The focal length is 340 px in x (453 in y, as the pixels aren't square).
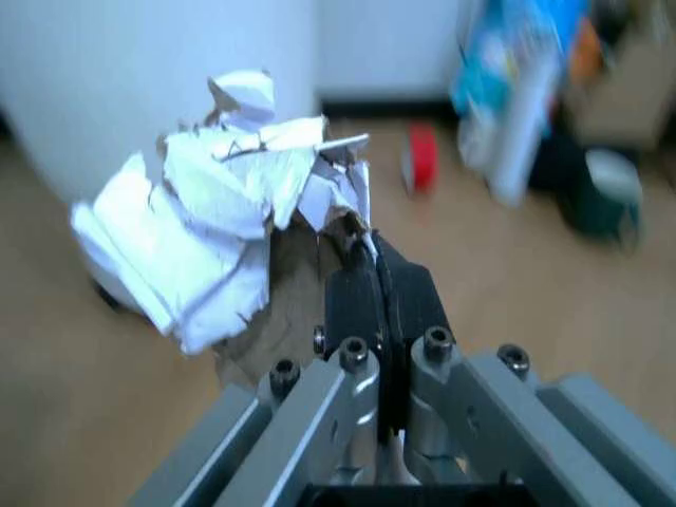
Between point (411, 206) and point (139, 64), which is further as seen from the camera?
point (411, 206)

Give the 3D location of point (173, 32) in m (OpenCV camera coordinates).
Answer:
(-0.144, -0.151, 0.303)

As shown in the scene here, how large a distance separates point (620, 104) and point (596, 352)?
1.156ft

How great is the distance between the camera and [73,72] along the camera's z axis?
0.306 metres

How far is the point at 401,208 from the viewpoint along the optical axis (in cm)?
71.1

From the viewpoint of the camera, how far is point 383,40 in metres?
0.819

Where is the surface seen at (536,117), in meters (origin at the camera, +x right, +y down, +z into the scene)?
(0.367, -0.191, 0.620)

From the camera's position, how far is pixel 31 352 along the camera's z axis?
51.2 centimetres

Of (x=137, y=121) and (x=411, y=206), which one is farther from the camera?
(x=411, y=206)

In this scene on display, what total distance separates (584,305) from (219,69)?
60.4cm

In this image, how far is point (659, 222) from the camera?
2.236 ft

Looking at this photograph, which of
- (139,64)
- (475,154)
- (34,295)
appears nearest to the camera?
(139,64)

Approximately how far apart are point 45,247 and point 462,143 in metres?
0.863

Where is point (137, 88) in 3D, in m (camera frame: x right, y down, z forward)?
(-0.184, -0.118, 0.316)

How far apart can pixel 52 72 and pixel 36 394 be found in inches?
13.89

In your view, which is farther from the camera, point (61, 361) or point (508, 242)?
point (508, 242)

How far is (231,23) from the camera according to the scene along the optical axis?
0.322 m

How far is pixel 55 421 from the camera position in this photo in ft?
1.473

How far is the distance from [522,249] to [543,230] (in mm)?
73

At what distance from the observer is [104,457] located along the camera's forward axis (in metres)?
0.421

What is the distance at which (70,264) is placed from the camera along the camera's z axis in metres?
0.622

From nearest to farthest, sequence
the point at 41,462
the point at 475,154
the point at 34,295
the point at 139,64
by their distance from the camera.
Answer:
1. the point at 139,64
2. the point at 41,462
3. the point at 34,295
4. the point at 475,154

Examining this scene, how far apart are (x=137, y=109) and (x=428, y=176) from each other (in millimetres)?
510
